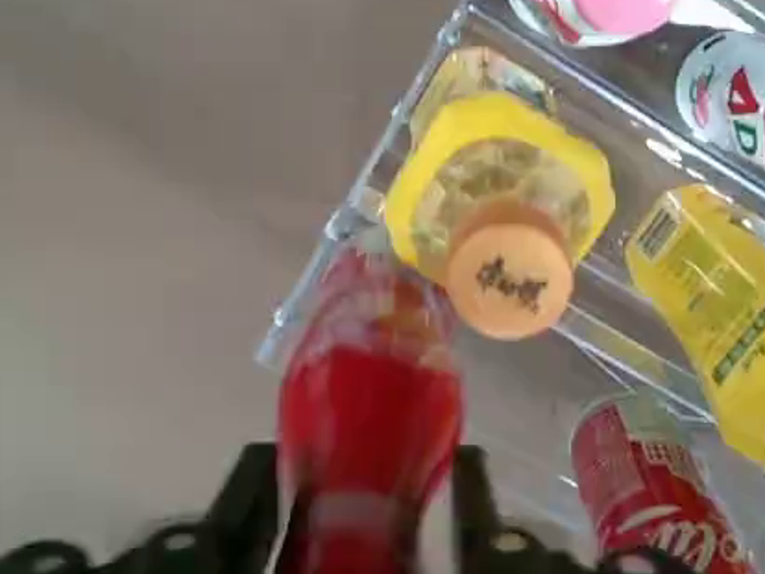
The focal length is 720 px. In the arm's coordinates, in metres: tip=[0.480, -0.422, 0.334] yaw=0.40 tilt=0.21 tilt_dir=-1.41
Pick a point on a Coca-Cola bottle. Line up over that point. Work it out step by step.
Coca-Cola bottle: pixel (366, 432)
Going straight down, the gripper lands at: (366, 480)
Offset right in the picture ≈ 0.001 m
Offset up in the picture ≈ 0.017 m
Picture right, in the arm's axes = (cos(yaw), sin(yaw)) = (cos(0.40), sin(0.40)) = (0.921, 0.389)
Picture up, in the arm's axes = (-sin(yaw), cos(yaw)) = (-0.389, 0.921)
Move = offset right * picture right + offset up * picture up = 0.001 * (0.921, 0.389) + 0.017 * (-0.389, 0.921) = (-0.006, 0.016) m
New position = tip + move = (0.480, -0.422) + (-0.006, 0.016) = (0.474, -0.406) m
Length of the move = sqrt((-0.006)^2 + 0.016^2) = 0.017 m
Lined up to begin with (within 0.02 m)? 0.017 < 0.02, so yes
